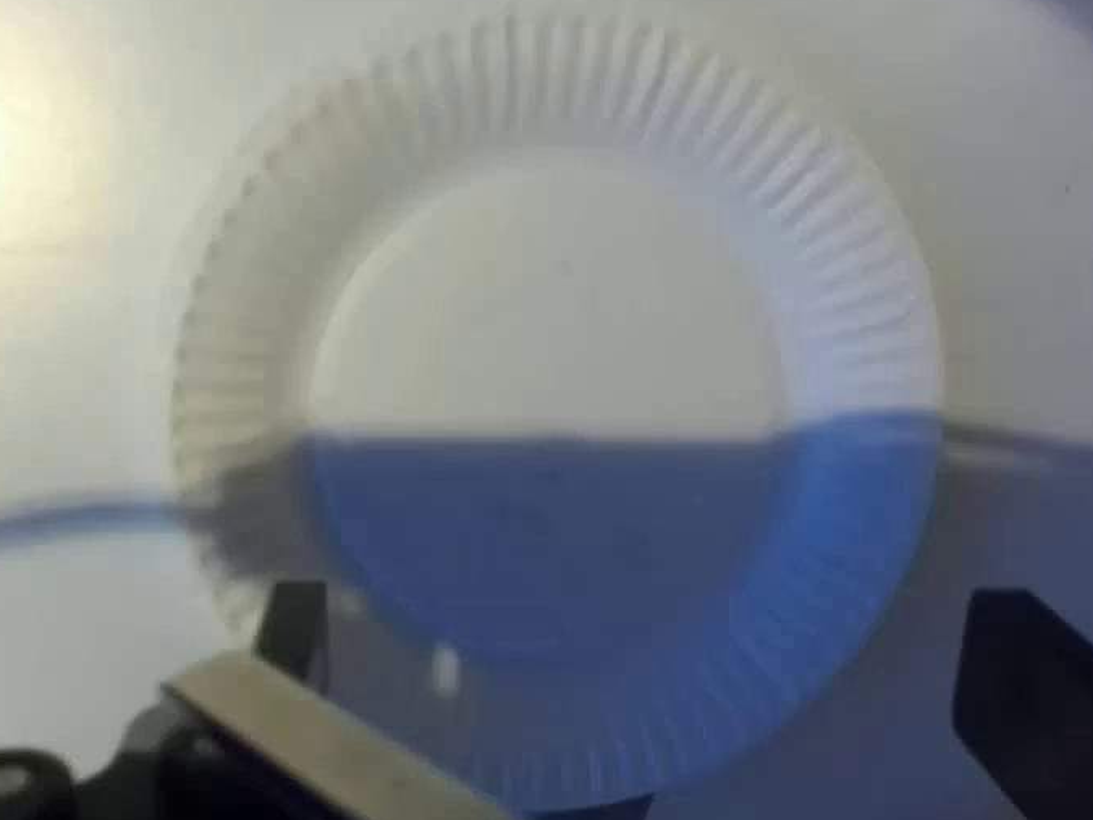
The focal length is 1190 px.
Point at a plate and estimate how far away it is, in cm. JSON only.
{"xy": [550, 311], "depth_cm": 33.2}
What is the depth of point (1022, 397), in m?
0.36
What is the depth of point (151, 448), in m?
0.32
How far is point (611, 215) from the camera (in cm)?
33.0
